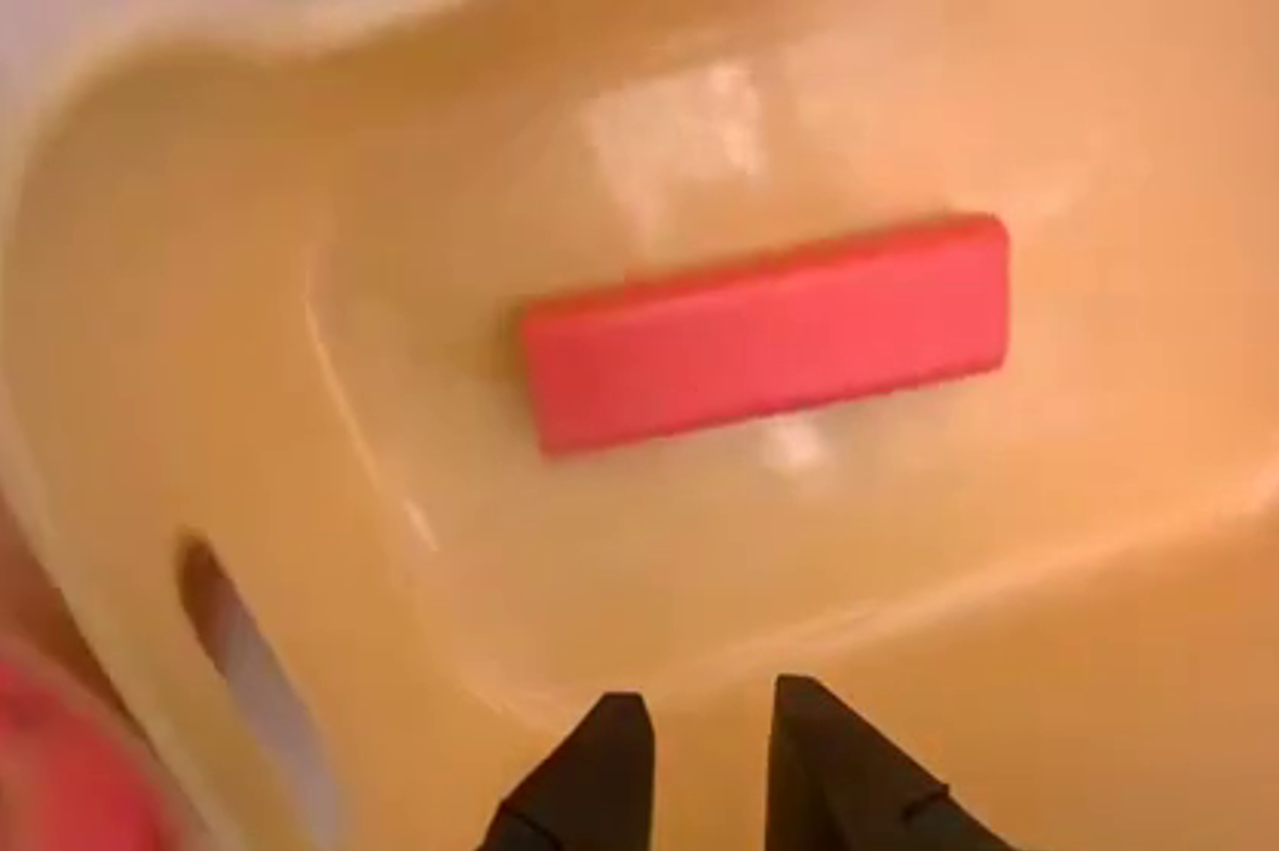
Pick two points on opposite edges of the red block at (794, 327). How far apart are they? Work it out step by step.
Real size ≈ 7.8 cm
Endpoints: (524, 380), (1008, 286)
Size in pixels = √((1008 − 524)² + (380 − 286)²) = 493 px
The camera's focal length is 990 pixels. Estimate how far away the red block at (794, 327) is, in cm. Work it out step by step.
Depth = focal length × real size / size in pixels = 990 × 7.8 / 493 = 15.7 cm
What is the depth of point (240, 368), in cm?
16.3
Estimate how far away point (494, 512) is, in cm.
18.2
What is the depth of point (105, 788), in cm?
19.3
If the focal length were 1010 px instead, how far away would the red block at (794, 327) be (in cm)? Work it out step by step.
Depth = focal length × real size / size in pixels = 1010 × 7.8 / 493 = 16.0 cm
